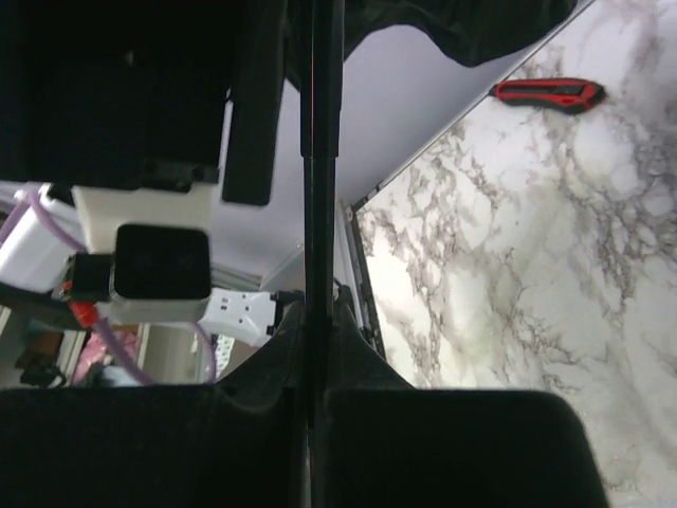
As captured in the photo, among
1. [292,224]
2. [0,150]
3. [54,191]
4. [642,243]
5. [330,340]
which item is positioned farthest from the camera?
[292,224]

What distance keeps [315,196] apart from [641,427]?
375 millimetres

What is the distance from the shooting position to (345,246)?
0.751 metres

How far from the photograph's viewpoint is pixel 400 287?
60.7 cm

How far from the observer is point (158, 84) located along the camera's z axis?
0.543ft

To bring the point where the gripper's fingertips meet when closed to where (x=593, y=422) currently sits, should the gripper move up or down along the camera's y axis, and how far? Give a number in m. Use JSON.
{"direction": "down", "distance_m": 0.128}

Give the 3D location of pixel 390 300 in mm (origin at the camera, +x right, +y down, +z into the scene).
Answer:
(73, 64, 612)

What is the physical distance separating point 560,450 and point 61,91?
182 millimetres

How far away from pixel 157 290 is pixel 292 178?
0.605 metres

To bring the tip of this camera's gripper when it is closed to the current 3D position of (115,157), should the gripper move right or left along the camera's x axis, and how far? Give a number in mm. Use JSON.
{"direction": "left", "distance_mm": 83}

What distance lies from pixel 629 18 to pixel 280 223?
2.056ft

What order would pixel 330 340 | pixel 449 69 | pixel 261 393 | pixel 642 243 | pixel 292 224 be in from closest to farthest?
pixel 261 393
pixel 330 340
pixel 642 243
pixel 449 69
pixel 292 224

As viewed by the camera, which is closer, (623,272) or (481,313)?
(623,272)

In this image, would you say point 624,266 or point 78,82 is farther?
point 624,266

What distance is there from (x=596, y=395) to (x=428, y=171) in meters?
0.389

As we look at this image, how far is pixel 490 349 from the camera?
0.463m

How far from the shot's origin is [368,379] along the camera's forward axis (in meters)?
0.080

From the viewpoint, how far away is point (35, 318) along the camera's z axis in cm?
43.1

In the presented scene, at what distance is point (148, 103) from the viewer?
165mm

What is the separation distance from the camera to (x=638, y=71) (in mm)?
445

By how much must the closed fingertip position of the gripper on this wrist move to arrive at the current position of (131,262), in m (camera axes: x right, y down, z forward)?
(-0.087, -0.017, 0.035)

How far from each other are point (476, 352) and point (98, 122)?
43.5 cm

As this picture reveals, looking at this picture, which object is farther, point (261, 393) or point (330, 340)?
point (330, 340)

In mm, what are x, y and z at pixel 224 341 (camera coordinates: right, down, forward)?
(-274, 200, 975)

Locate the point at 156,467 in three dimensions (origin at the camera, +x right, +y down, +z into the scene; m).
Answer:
(-0.013, 0.015, 0.030)

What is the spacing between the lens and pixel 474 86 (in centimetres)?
65.4

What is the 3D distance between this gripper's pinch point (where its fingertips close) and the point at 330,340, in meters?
0.046
